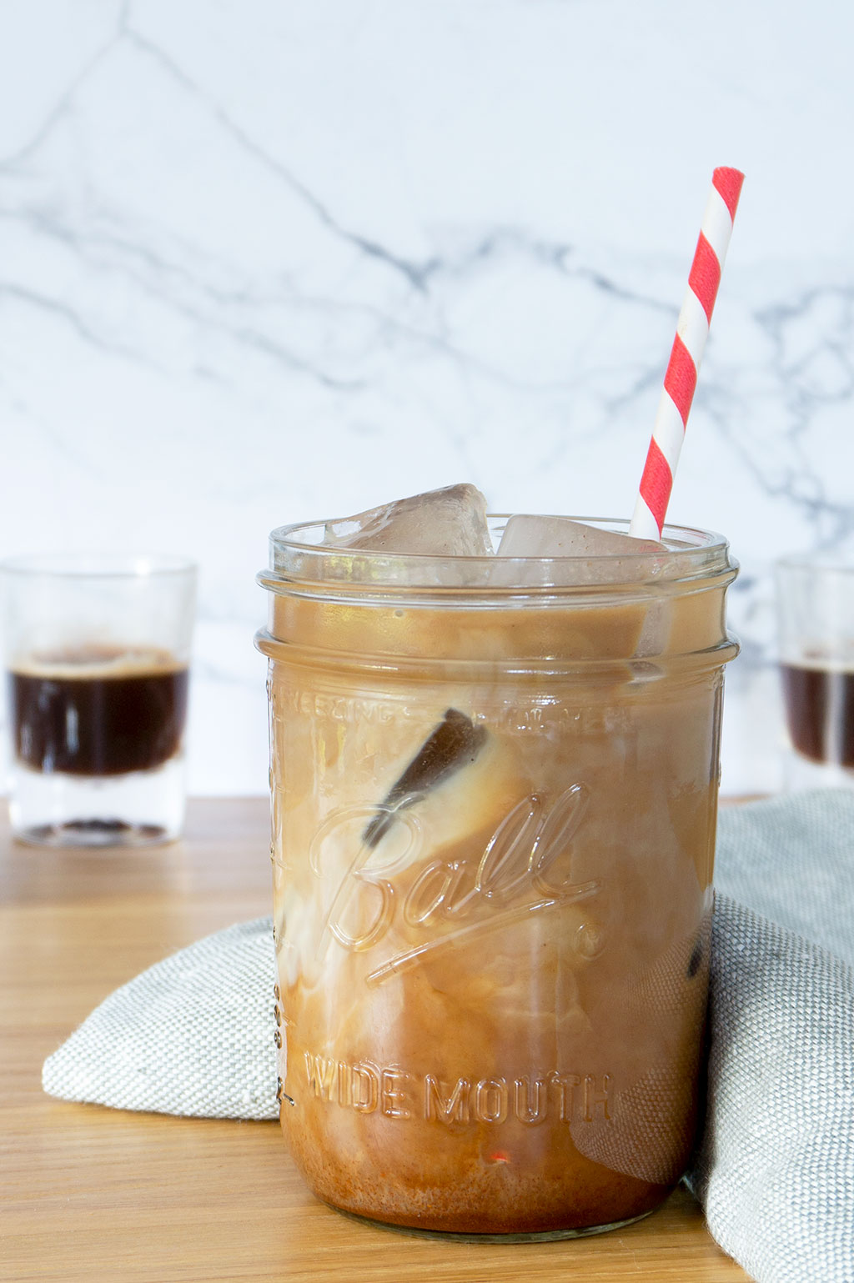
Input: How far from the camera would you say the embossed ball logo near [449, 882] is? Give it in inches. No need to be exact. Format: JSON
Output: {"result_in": 14}
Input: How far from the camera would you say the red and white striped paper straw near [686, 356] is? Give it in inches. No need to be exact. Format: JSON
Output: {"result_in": 15}
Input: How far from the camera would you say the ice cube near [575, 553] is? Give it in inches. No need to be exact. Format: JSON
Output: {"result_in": 15}
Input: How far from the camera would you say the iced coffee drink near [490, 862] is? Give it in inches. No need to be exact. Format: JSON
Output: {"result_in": 14}
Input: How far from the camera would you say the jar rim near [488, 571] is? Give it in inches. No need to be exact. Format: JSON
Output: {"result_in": 14}
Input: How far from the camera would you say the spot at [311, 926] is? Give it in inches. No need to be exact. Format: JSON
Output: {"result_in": 15}
